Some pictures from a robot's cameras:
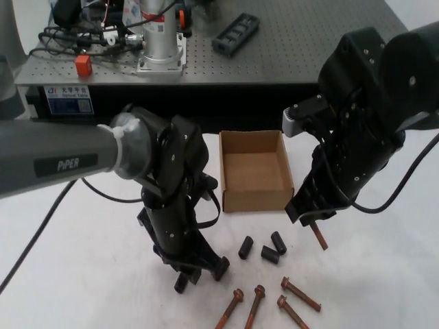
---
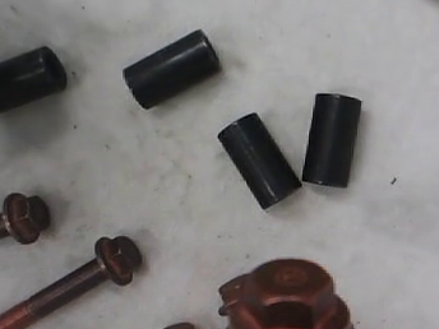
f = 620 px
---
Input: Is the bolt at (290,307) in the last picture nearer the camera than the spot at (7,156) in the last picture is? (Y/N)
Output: Y.
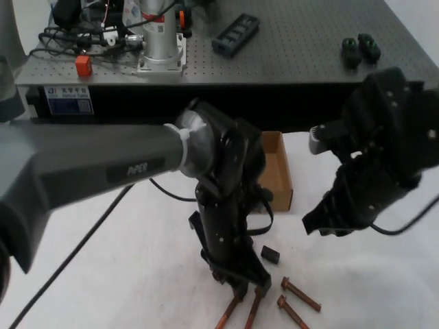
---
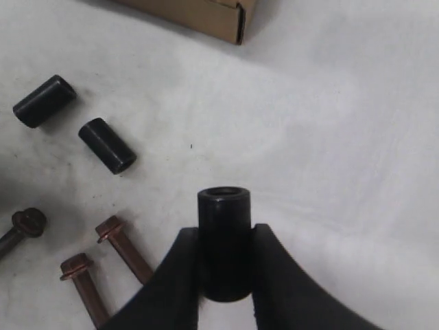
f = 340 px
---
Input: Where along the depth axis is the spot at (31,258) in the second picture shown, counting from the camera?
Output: About 259 mm.
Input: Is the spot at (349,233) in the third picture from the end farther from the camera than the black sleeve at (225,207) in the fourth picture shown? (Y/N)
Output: Y.
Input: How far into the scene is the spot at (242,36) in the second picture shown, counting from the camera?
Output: About 245 mm.
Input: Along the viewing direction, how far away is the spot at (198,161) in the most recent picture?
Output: About 216 mm.
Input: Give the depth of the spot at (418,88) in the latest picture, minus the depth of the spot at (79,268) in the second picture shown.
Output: -33 mm.
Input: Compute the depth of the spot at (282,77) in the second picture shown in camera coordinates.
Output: About 243 mm.
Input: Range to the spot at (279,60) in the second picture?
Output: About 243 mm.
